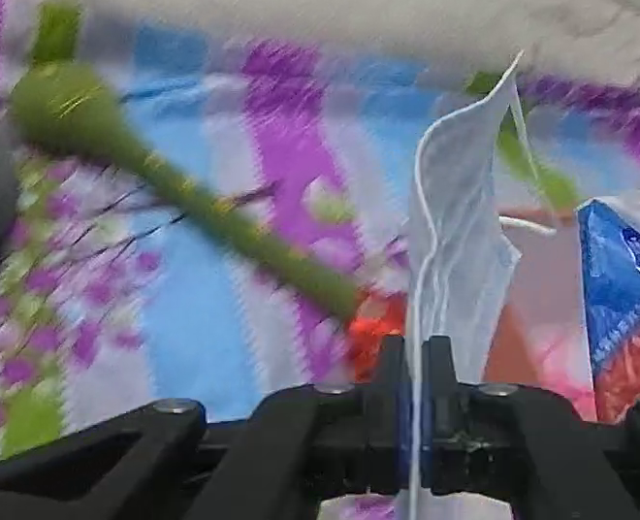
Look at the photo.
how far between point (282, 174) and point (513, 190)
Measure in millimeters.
226 mm
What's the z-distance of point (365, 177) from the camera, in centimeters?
66.8 cm
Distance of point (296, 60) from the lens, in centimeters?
72.0 cm
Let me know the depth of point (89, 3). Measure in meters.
0.674 m
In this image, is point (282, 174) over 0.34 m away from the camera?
yes
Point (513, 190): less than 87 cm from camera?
yes
